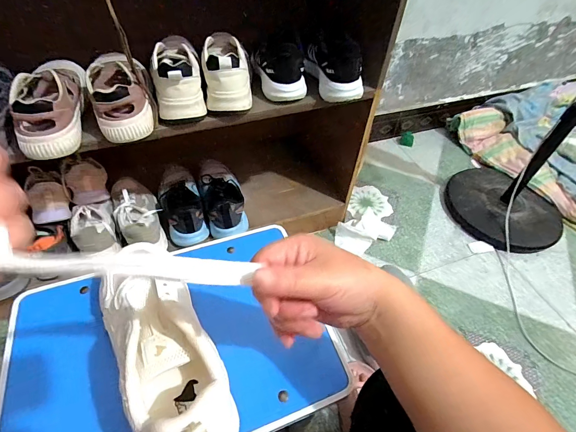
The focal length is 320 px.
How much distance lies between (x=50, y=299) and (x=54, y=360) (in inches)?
3.08

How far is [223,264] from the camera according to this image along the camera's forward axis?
0.688 feet

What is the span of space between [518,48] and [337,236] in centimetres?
111.5

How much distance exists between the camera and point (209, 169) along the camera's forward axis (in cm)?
93.2

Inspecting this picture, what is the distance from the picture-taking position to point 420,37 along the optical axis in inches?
43.05

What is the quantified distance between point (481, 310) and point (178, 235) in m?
0.823

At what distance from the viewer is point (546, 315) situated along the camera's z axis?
0.860 m

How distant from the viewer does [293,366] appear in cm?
34.9

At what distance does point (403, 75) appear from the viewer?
1182 mm

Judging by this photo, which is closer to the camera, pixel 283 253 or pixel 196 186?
pixel 283 253

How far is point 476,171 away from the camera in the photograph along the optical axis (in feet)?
3.894

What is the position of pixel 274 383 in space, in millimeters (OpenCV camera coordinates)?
(-15, 177, 337)

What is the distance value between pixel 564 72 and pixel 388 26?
150.9cm

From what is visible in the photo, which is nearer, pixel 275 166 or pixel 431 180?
pixel 275 166

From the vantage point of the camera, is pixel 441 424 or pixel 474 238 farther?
pixel 474 238

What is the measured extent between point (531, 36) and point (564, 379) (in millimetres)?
1263

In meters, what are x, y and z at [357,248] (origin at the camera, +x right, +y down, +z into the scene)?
(0.220, 0.102, 1.011)

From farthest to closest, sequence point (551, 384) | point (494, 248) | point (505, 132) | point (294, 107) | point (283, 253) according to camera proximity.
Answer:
point (505, 132)
point (494, 248)
point (551, 384)
point (294, 107)
point (283, 253)

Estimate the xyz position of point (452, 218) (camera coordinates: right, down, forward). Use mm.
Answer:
(565, 8, 1096)

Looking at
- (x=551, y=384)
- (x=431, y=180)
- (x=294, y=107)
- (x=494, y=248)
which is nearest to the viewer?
(x=294, y=107)

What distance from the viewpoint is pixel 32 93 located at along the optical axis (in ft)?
1.837

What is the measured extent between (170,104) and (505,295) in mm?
992

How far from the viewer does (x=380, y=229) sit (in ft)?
3.372
